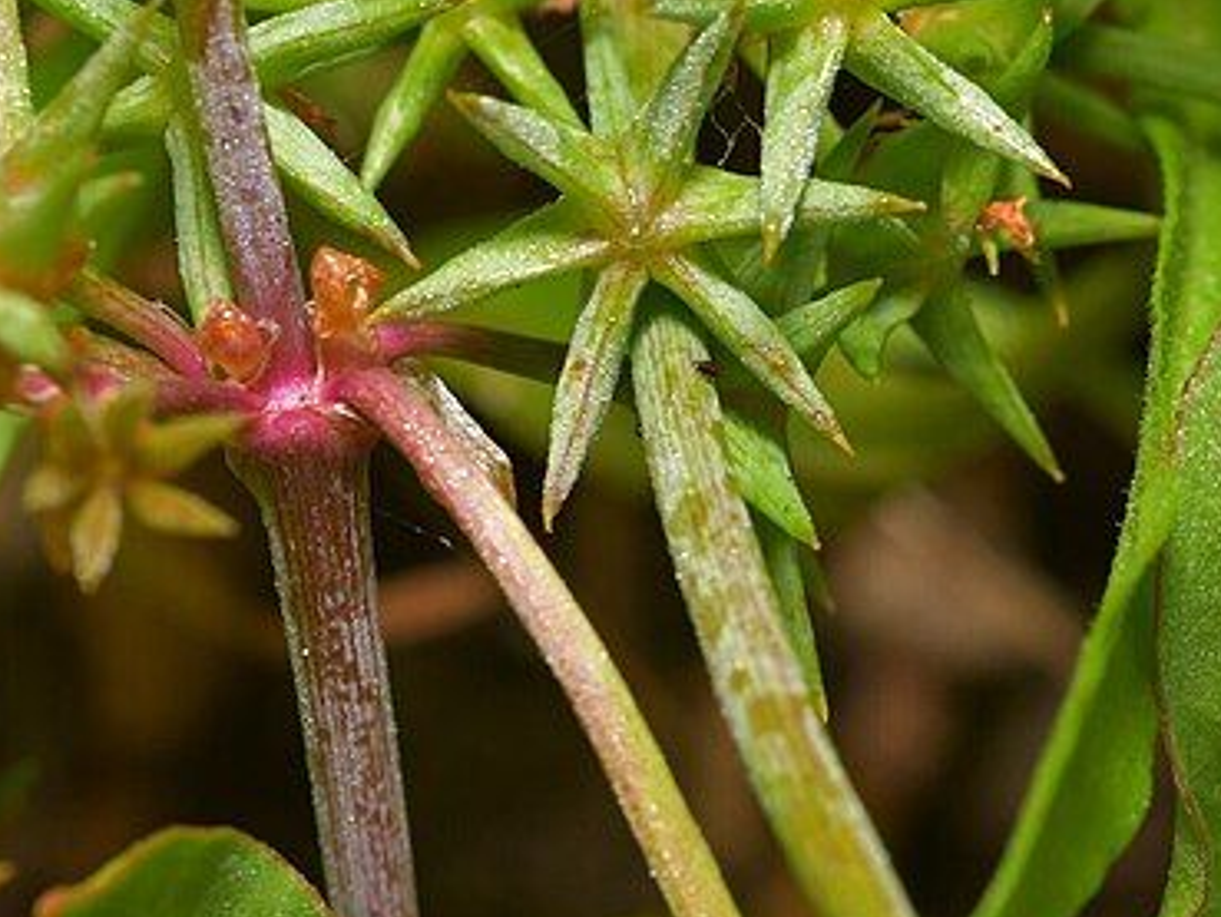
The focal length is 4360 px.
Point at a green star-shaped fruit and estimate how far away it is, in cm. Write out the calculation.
Location: (636, 240)
Endpoints: (544, 511), (729, 28)
Apparent size = sqrt((729 - 544)^2 + (511 - 28)^2) = 517 px
Real size: about 1.6 cm
Distance from the camera = focal length * real size / apparent size = 4360 * 1.6 / 517 = 13.5 cm
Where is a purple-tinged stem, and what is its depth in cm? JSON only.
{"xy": [349, 706], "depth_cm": 13.5}
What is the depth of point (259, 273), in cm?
13.3
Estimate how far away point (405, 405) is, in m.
0.13
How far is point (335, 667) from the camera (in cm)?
13.5
